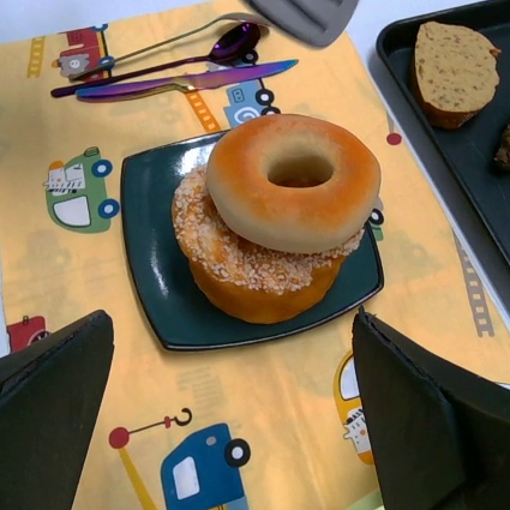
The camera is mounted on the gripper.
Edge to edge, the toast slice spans 7.8 cm.
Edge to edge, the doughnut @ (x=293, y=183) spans 9.4 cm.
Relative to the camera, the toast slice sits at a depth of 42.8 cm.
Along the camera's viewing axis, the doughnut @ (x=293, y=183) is 27.5 cm out.
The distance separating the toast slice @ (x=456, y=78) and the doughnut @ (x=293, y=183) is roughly 25.6 cm.
